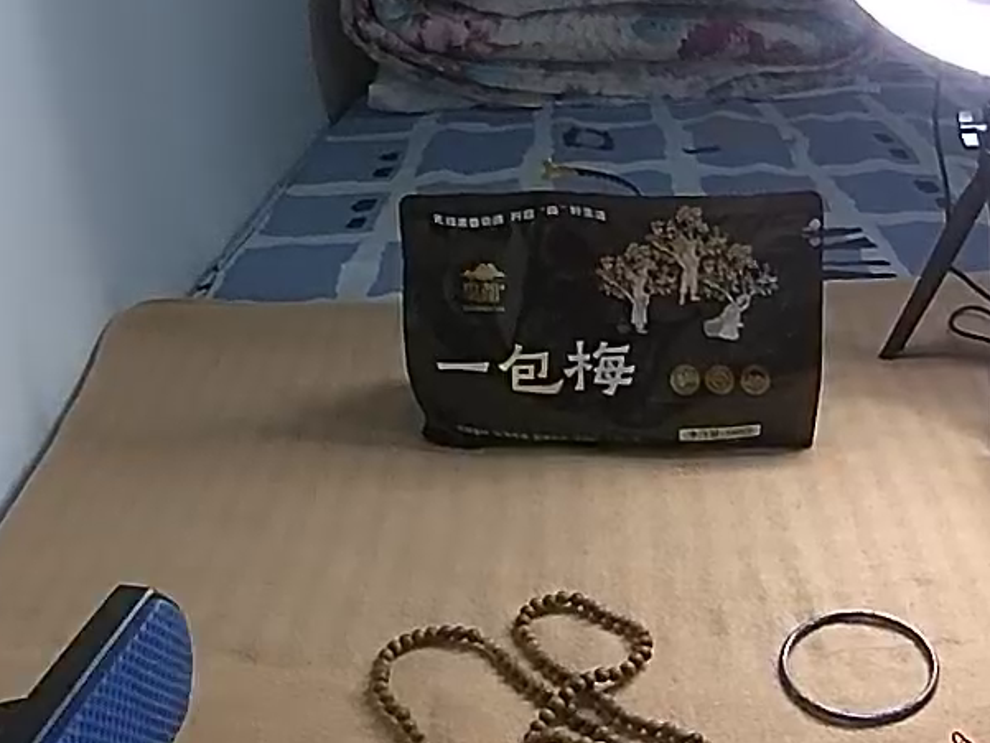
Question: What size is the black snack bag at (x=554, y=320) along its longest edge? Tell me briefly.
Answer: Estimated 23.5 centimetres.

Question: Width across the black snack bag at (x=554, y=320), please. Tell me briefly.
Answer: 14.3 centimetres, roughly.

